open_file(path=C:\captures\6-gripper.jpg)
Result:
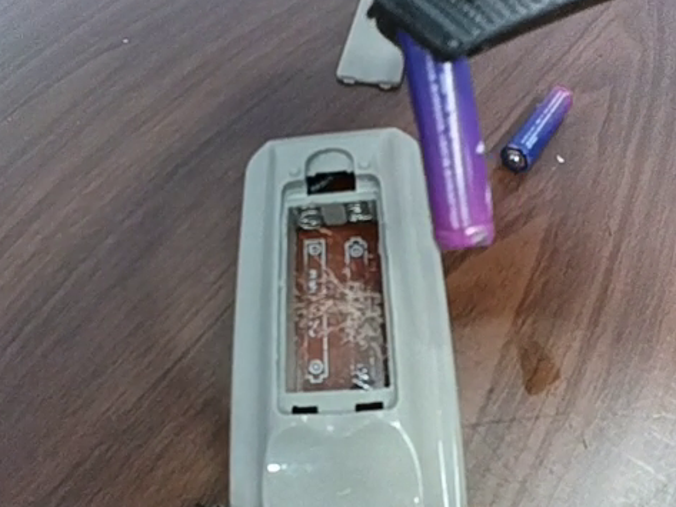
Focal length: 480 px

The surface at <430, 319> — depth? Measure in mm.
101 mm
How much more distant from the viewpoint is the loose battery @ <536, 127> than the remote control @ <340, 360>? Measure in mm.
45 mm
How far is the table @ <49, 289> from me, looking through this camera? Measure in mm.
130 mm
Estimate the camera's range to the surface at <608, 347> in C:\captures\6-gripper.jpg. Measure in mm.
117 mm
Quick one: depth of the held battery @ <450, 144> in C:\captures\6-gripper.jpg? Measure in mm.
70 mm
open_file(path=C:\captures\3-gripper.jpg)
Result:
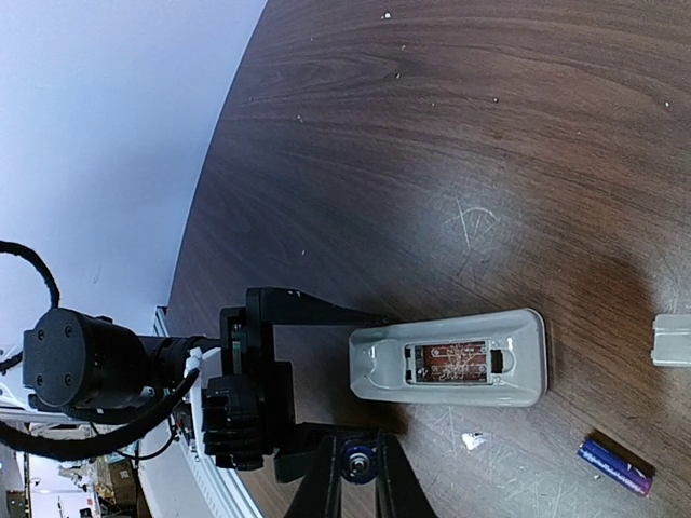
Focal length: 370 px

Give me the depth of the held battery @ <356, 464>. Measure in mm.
83 mm
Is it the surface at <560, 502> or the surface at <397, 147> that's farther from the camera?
The surface at <397, 147>
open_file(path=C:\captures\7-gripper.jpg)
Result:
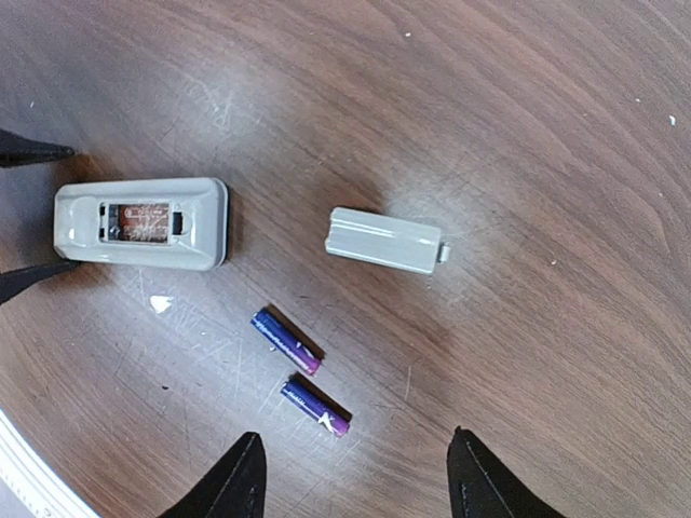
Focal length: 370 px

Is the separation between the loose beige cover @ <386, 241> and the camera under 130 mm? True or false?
False
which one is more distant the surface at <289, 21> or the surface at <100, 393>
The surface at <100, 393>
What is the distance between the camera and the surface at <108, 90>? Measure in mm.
196 mm
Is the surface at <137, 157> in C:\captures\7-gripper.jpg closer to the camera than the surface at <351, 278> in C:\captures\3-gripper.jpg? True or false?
True
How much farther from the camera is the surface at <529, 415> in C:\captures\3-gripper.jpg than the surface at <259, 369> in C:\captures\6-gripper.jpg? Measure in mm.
69 mm
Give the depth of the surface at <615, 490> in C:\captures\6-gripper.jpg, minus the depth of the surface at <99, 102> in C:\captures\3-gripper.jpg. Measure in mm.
-377 mm
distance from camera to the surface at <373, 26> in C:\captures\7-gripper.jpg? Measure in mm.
178 mm
